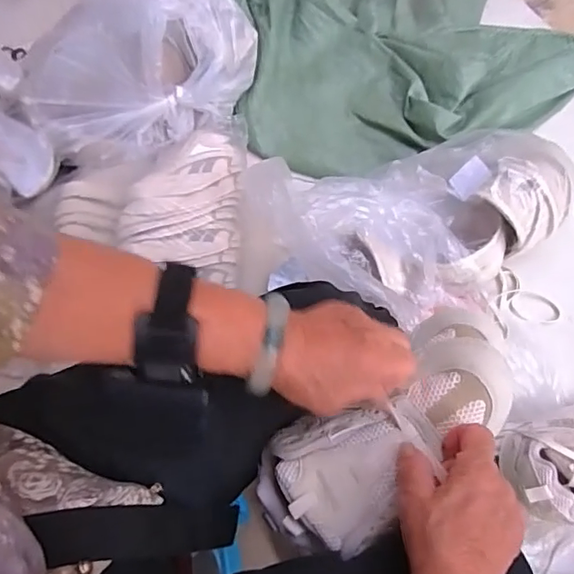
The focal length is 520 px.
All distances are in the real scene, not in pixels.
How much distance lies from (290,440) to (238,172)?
1.754ft

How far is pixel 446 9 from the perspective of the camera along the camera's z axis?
945mm

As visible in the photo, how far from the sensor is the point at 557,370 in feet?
2.449

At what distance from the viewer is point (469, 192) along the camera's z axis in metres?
0.714

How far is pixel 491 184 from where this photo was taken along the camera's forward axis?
0.699 meters

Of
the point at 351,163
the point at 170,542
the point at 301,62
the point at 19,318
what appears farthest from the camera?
the point at 301,62

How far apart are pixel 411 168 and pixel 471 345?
0.442 m

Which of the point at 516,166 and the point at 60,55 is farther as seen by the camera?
the point at 60,55

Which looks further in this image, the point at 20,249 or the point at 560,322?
the point at 560,322

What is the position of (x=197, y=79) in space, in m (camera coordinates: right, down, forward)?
(-0.130, -0.306, 0.809)

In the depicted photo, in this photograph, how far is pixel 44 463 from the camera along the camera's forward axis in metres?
0.337

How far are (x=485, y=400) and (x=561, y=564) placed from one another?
1.517 ft

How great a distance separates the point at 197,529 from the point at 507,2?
104.2 centimetres

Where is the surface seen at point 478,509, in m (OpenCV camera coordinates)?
(0.112, 0.131, 0.288)

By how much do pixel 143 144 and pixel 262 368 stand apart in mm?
640

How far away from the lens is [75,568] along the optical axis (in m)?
0.285

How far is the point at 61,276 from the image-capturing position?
0.289m

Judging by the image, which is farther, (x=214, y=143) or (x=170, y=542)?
(x=214, y=143)

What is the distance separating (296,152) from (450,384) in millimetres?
624

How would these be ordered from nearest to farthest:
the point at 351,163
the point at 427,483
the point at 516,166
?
the point at 427,483
the point at 516,166
the point at 351,163

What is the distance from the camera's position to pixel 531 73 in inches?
34.44

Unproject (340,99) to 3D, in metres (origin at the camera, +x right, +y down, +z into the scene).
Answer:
(0.098, -0.332, 0.952)

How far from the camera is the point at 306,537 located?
15.19 inches
